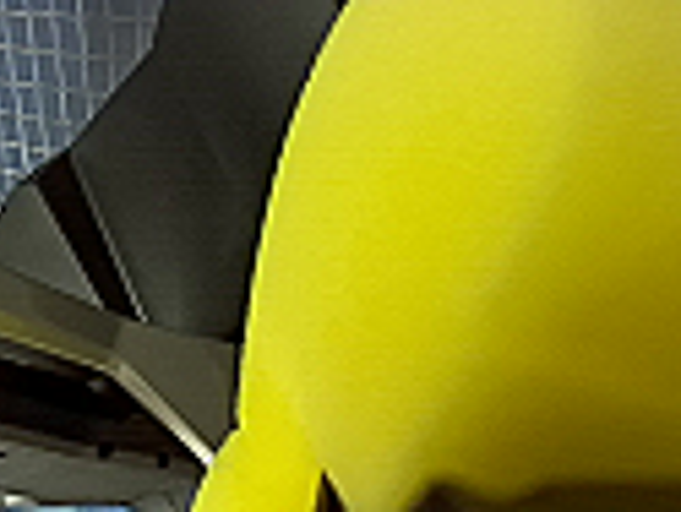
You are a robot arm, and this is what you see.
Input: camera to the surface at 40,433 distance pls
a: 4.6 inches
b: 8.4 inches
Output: b
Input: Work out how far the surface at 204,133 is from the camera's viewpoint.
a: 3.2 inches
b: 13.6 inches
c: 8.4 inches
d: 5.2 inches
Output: b
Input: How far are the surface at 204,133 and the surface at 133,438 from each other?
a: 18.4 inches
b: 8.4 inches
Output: b
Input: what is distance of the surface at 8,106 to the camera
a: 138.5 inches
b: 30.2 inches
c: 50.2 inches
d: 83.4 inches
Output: b
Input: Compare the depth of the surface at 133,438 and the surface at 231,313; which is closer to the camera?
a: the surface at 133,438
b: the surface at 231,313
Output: a
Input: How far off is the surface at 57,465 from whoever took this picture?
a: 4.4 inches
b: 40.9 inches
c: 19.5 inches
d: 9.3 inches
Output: d
